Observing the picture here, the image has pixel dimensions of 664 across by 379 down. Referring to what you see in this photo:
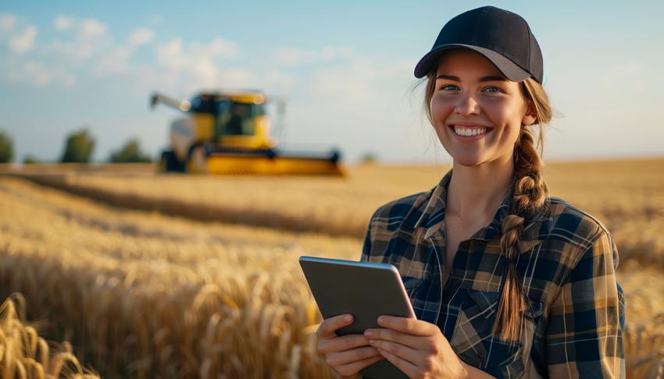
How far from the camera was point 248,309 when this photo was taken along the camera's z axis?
147 inches

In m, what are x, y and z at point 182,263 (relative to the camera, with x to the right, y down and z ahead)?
(-1.65, 0.81, 6.19)

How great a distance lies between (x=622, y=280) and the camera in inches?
249

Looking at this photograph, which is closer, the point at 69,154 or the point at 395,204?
the point at 395,204

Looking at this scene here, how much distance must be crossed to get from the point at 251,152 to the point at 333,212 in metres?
6.53

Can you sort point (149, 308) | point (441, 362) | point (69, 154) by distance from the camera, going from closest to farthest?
point (441, 362), point (149, 308), point (69, 154)

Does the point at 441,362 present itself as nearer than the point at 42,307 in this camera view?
Yes

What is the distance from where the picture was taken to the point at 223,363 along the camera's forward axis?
3.77 m

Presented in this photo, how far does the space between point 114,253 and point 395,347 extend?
6173 mm

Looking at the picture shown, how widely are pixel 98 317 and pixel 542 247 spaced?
382 cm

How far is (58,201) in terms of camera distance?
906 inches

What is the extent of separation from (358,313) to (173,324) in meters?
2.87

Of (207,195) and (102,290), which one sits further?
(207,195)

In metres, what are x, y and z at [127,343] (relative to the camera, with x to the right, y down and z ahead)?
(-1.56, 1.18, 4.29)

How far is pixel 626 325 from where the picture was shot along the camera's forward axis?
2990 millimetres

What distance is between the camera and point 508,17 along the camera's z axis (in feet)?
5.68

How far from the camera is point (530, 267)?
5.45ft

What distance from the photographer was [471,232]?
6.08 ft

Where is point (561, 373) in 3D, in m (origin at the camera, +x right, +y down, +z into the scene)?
(0.66, 0.53, 1.63)

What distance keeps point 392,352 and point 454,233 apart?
0.52 m

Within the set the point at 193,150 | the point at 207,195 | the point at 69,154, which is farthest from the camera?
the point at 69,154

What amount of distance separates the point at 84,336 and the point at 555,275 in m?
4.17

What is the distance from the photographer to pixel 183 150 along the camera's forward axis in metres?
26.4
